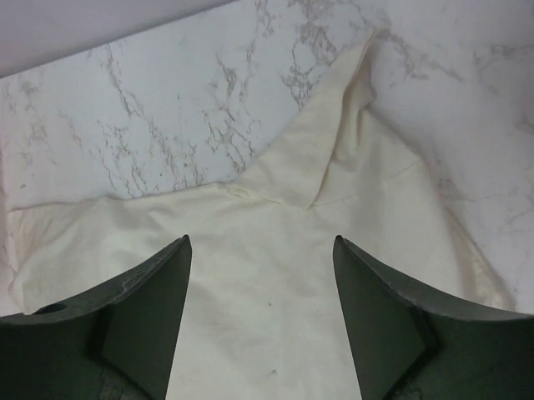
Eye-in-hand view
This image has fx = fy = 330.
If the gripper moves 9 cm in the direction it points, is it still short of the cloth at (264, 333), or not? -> No.
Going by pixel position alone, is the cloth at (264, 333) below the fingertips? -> Yes.
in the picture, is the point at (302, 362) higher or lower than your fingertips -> Lower.
